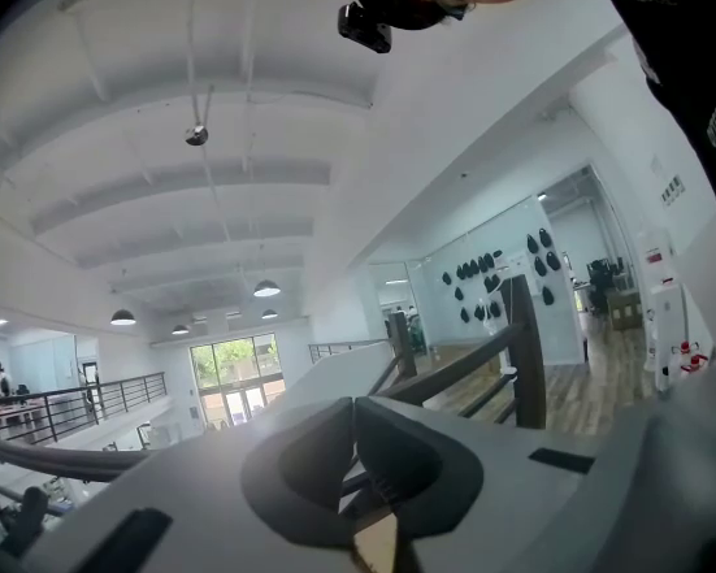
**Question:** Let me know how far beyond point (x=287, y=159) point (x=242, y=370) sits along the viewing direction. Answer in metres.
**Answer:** Looks like 2.79 metres.

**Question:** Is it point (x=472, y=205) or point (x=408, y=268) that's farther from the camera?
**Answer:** Point (x=408, y=268), it's more distant.

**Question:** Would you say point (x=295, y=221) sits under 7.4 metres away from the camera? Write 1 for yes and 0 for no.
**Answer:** 1

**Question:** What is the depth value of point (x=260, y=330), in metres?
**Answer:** 5.54 metres from the camera.

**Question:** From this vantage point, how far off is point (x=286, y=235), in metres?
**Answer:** Roughly 3.96 metres from the viewpoint.

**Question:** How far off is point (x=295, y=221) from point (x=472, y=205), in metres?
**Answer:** The distance is about 3.37 metres.

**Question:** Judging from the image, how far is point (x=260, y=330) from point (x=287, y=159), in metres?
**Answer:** It's about 4.85 metres.

